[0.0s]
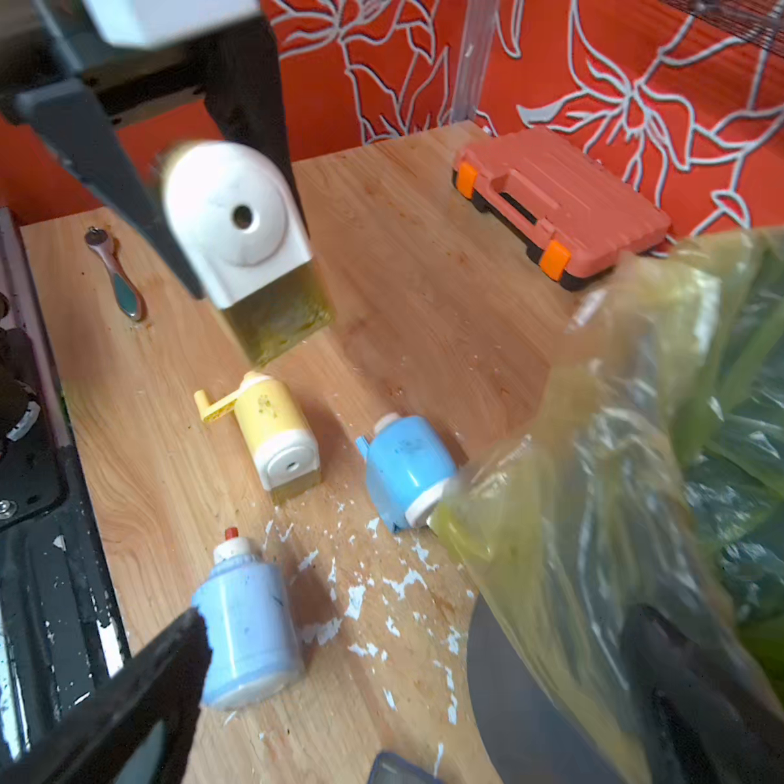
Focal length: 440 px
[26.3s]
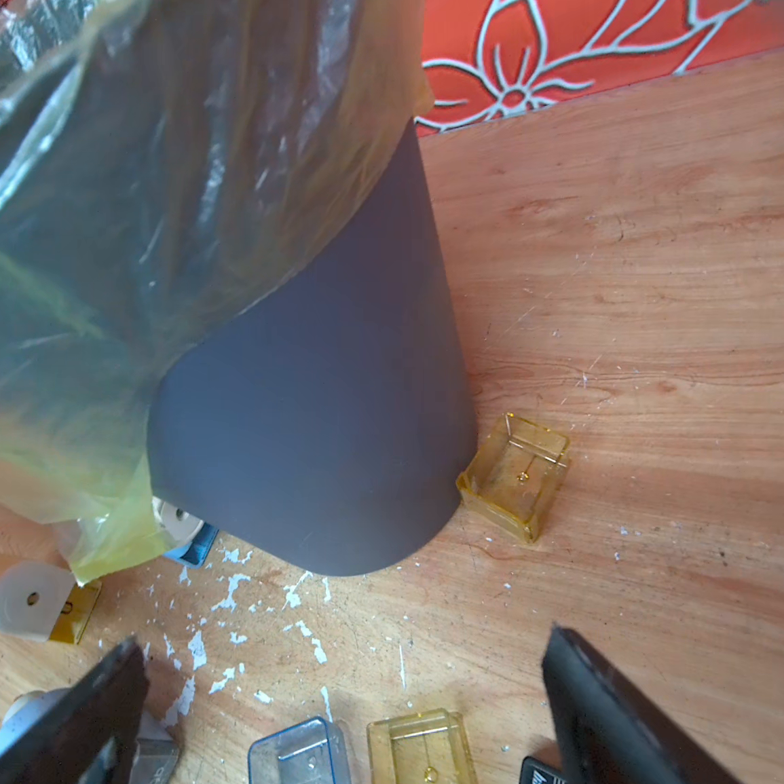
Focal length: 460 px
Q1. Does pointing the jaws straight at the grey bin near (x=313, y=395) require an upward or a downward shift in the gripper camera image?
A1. up

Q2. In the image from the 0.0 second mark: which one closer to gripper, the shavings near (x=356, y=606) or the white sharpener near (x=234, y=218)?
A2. white sharpener

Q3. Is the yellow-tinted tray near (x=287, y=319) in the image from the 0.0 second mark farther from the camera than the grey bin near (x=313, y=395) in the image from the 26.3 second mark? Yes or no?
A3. yes

